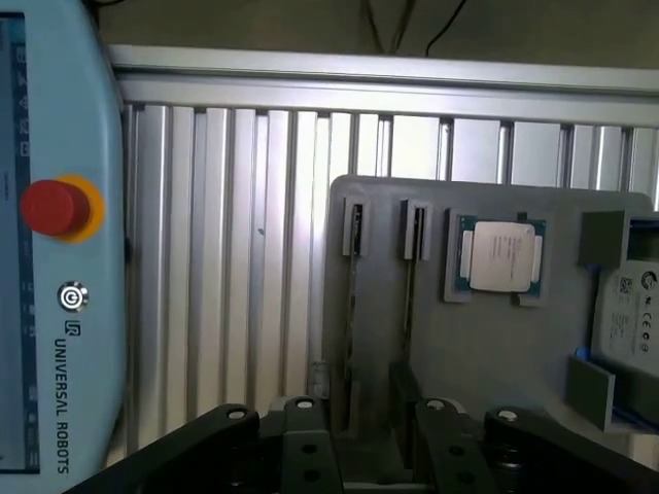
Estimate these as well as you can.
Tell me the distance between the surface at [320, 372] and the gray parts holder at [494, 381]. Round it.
Roughly 11 cm in a straight line.
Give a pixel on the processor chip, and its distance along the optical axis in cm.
[498, 257], 24 cm
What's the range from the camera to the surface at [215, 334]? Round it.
About 27 cm from the camera.
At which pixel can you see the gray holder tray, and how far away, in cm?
[484, 360], 26 cm
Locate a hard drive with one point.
[630, 319]
